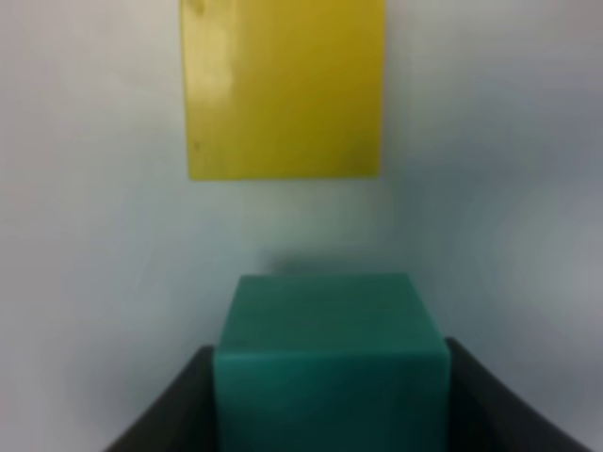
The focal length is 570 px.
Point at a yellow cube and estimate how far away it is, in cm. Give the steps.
Pixel: (284, 89)
Endpoints: (185, 90), (382, 90)
Apparent span = 382 - 185 = 197 px
Real span ≈ 4.0 cm
Distance = focal length × real span / apparent span = 570 × 4.0 / 197 = 11.6 cm
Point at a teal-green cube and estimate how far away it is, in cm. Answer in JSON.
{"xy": [330, 358], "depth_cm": 10.2}
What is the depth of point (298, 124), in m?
0.119
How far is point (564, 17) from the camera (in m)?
0.152
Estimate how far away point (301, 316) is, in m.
0.115
